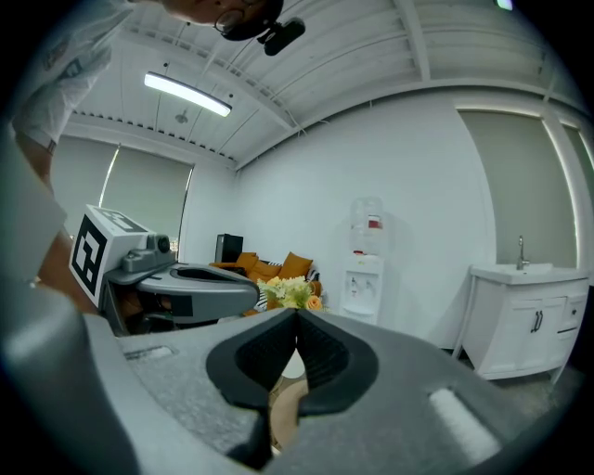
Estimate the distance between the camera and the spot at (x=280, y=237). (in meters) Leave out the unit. 2.02
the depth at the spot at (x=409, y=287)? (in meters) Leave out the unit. 0.97
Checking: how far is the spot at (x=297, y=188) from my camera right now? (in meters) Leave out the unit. 1.92
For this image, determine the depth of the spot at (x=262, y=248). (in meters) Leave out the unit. 2.28
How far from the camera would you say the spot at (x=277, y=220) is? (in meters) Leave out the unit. 2.10
